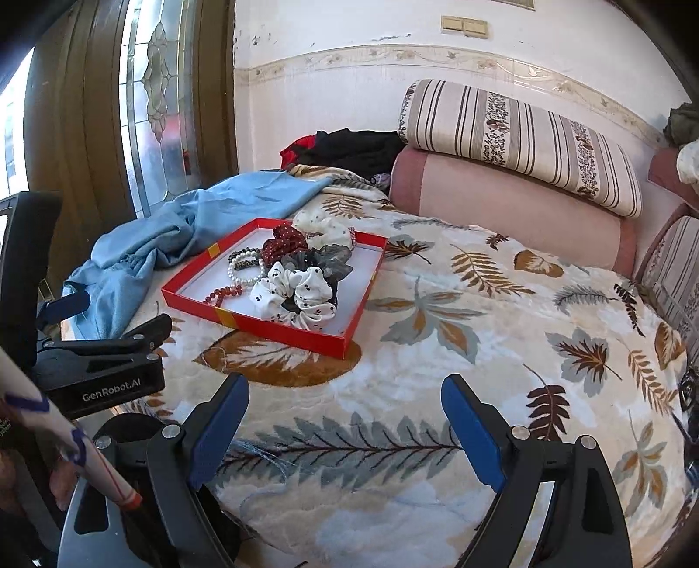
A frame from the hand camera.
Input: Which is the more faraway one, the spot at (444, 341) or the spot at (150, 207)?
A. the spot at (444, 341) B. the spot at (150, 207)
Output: B
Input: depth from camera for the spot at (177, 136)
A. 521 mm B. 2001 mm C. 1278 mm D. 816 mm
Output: D
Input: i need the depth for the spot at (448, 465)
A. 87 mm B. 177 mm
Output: B
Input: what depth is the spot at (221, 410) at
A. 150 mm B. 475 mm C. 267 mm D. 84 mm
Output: D
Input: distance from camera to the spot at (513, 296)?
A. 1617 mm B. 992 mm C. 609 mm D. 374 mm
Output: D
